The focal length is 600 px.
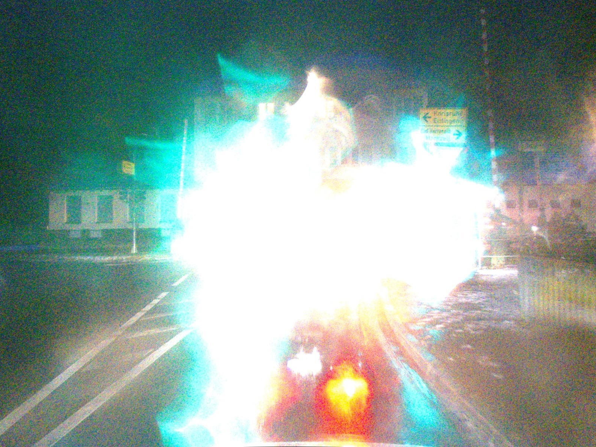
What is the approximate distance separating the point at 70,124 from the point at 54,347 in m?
54.4

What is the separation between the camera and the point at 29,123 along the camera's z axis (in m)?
57.9

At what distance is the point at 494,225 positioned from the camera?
1921 centimetres

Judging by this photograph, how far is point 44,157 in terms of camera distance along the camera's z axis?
57727 mm

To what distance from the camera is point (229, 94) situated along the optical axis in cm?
4210

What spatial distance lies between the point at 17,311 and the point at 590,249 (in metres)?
9.38

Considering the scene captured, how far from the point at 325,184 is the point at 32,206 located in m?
28.2

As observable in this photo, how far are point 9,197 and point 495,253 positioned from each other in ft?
154

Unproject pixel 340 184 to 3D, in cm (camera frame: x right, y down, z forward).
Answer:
(289, -253, 4112)

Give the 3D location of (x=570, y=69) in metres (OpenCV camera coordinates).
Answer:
(3.90, -2.11, 8.65)

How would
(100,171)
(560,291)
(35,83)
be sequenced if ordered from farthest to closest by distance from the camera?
(35,83) > (100,171) > (560,291)

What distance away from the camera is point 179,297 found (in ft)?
38.9

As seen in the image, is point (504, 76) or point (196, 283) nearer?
point (196, 283)

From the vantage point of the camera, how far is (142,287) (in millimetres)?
14058

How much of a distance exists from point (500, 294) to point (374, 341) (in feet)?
15.4

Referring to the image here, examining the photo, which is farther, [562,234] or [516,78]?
[516,78]

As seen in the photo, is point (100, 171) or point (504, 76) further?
point (100, 171)

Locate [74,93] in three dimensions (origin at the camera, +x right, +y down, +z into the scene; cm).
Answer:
(-2142, -1191, 5737)

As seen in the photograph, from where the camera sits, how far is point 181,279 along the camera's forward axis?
15.8m

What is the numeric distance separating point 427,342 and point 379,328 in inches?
67.8

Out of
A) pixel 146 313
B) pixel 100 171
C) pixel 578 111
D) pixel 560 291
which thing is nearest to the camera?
pixel 560 291

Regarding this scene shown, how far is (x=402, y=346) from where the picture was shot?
24.2ft

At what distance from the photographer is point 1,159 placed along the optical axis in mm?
55874
